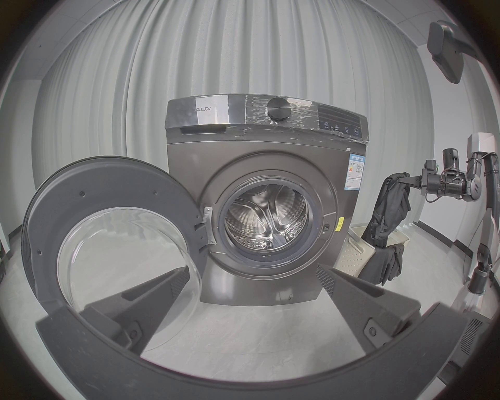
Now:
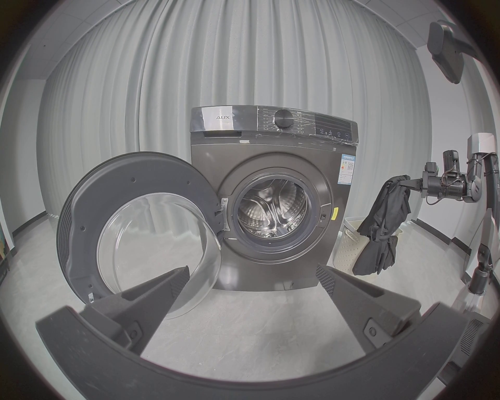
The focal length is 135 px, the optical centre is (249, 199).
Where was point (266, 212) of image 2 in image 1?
[261, 218]
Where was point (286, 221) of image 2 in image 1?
[283, 228]
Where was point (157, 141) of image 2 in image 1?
[144, 141]
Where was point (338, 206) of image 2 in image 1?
[344, 216]
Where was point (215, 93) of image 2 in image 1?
[206, 89]
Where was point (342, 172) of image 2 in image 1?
[350, 175]
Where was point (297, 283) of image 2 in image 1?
[295, 298]
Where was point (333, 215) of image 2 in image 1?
[337, 225]
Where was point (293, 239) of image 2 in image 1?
[291, 252]
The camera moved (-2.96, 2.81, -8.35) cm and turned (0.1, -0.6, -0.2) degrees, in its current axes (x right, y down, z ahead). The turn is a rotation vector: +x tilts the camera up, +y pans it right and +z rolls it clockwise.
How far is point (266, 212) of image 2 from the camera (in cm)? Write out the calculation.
Same point in image 1: (261, 218)
Lens distortion: small
Without the rotation = (261, 218) rotated by (-0.1, 0.6, 0.2) degrees = (262, 218)
Shift in y = 218 - 212 = 6 px, too small to triangulate
Depth by eye: about 82.2 cm
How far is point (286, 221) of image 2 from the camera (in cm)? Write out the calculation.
Same point in image 1: (283, 228)
Lens distortion: small
Without the rotation = (283, 228) rotated by (-0.1, 0.6, 0.2) degrees = (284, 228)
Shift in y = 228 - 221 = 7 px, too small to triangulate
Depth by eye: about 85.6 cm
